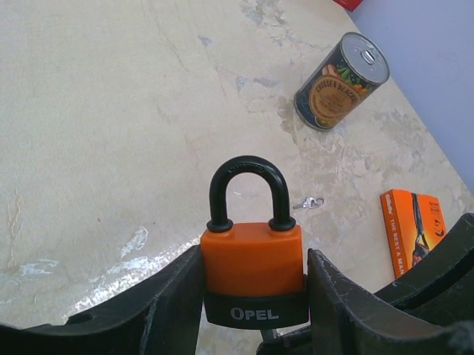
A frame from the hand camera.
(1) Width of the orange-bodied padlock at (253,260) please. I need it in m.
Solution: 0.04 meters.
(2) I'd like the distance from the camera to the orange-bodied padlock at (253,260). I need it in m.
Solution: 0.13 meters.
(3) How long would the orange-bodied padlock at (253,260) be if I held it up to a ruler? I need it in m.
Solution: 0.07 meters.
